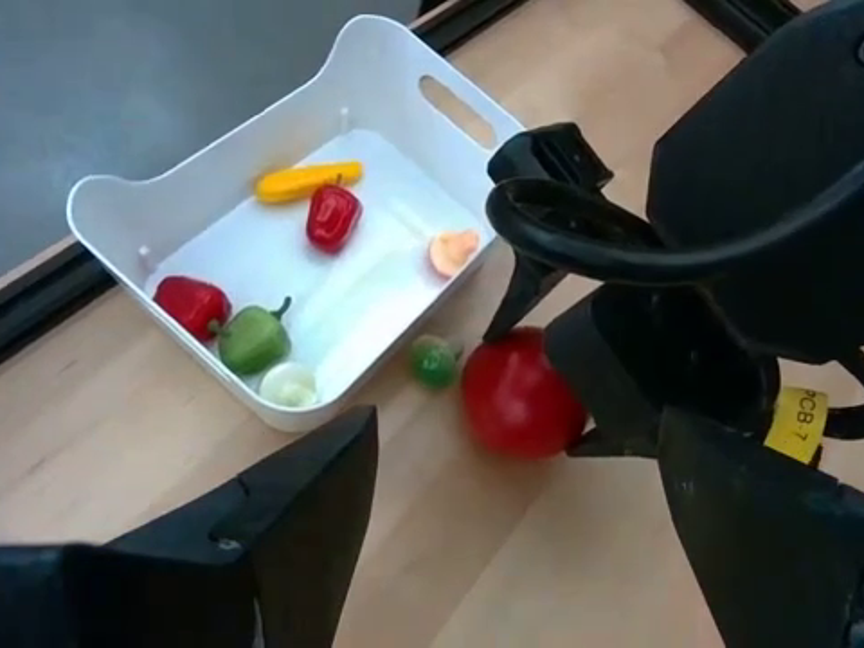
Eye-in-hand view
Prompt: If the centre marker had to be moved to sit on the white bin at <175, 224>, should the marker go left or right?
Response: Left

Prompt: If the image is split into two equal columns numbered 0 and 1 from the left, which holds the white bin at <175, 224>, column 0 or column 1?
Response: Column 0

